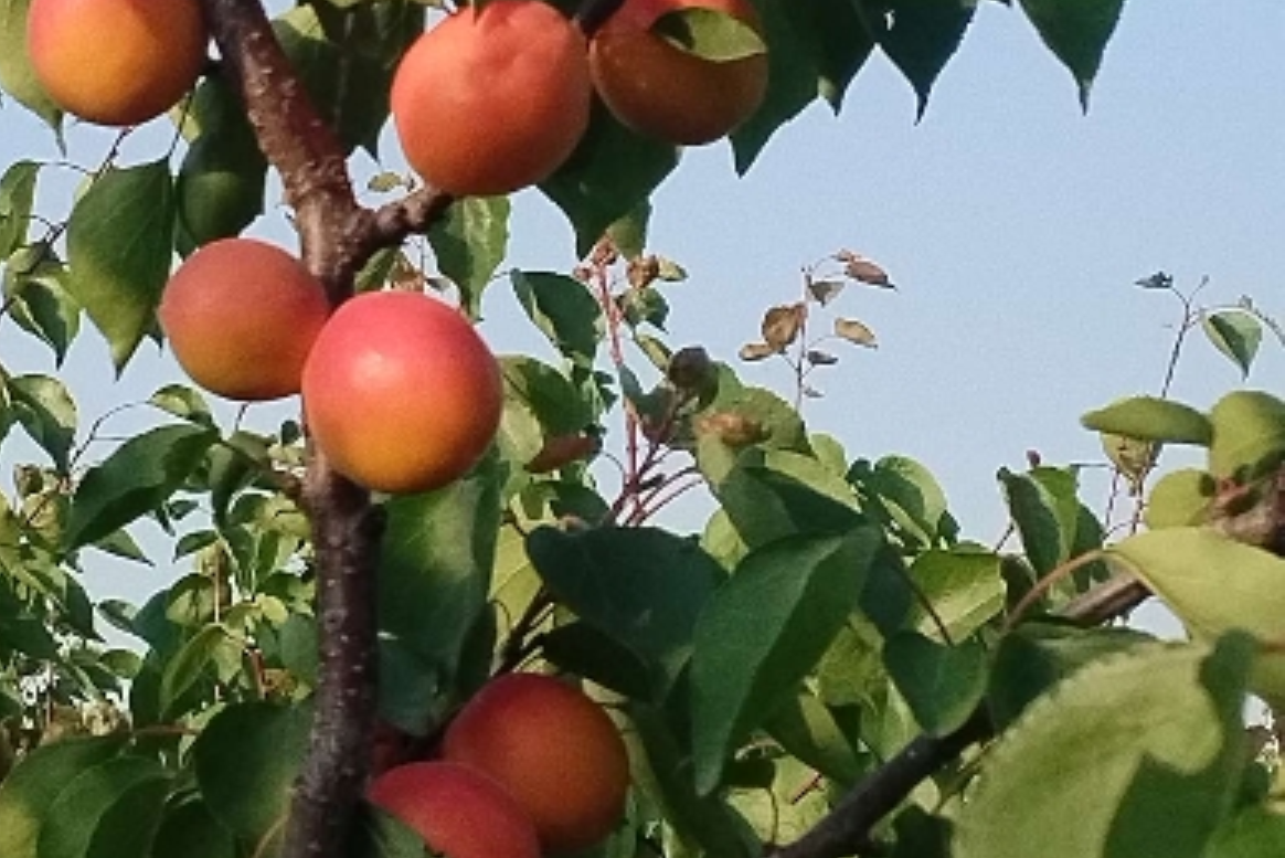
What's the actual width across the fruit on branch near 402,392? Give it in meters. Around 0.045 meters across.
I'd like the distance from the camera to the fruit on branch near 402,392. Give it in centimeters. 94.4 centimeters, roughly.
